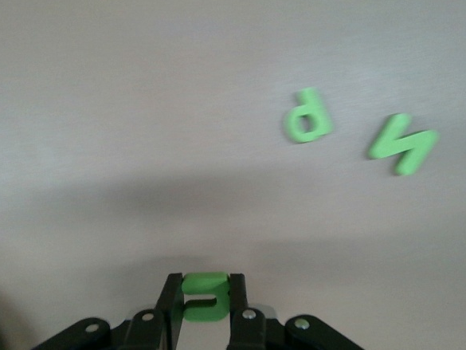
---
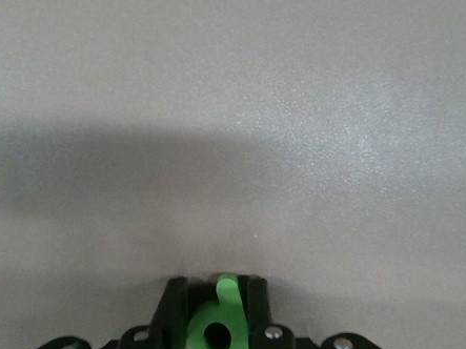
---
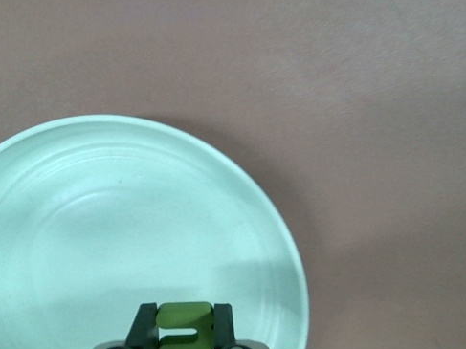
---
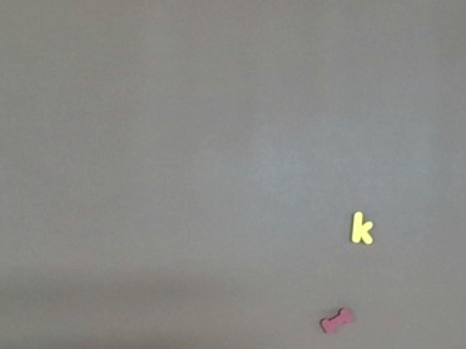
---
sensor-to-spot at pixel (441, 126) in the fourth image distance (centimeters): 61.2
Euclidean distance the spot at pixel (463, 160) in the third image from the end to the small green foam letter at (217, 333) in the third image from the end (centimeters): 11.8
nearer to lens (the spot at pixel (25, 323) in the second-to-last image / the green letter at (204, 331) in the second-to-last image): green letter at (204, 331) in the second-to-last image
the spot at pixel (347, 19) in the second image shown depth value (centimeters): 15.5
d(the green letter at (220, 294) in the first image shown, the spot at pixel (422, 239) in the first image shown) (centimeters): 14.4
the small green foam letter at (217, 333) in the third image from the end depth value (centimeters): 15.3
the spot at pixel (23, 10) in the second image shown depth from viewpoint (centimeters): 15.2
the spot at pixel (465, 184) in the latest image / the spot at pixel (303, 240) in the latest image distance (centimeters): 19.0
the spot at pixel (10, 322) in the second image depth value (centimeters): 16.0
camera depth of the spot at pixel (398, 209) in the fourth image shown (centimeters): 60.5
